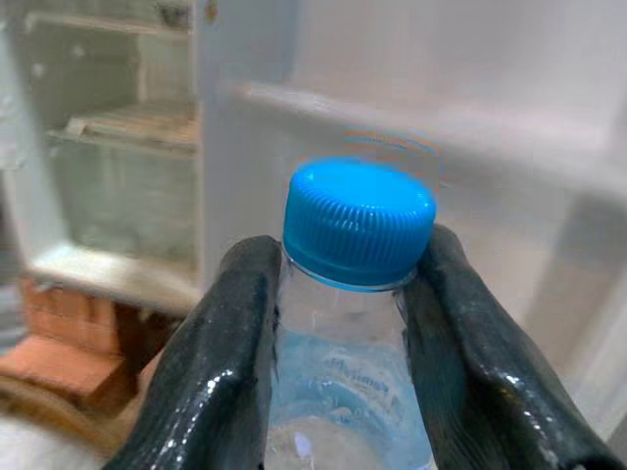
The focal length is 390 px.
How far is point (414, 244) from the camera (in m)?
0.073
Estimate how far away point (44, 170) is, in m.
0.680
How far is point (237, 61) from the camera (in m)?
0.346
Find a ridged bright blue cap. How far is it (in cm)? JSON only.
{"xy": [359, 222], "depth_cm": 6.8}
